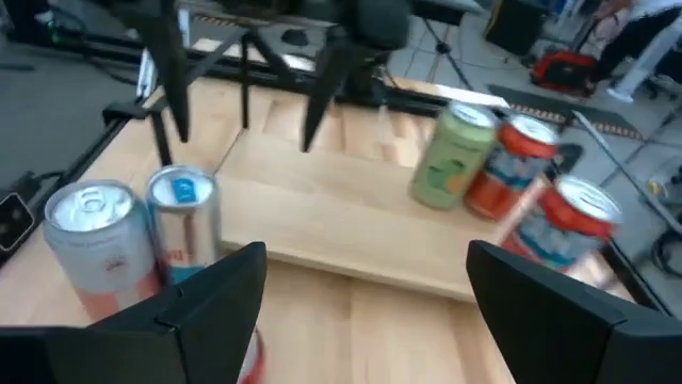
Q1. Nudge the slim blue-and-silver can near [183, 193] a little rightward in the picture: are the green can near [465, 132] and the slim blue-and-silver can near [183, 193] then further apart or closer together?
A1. Closer together

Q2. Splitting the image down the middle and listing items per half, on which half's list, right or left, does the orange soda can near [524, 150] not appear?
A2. Left

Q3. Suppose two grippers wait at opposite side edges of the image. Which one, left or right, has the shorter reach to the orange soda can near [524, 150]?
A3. Right

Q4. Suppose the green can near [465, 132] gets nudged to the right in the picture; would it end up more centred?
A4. No

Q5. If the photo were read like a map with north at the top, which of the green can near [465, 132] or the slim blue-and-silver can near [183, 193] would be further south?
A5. The slim blue-and-silver can

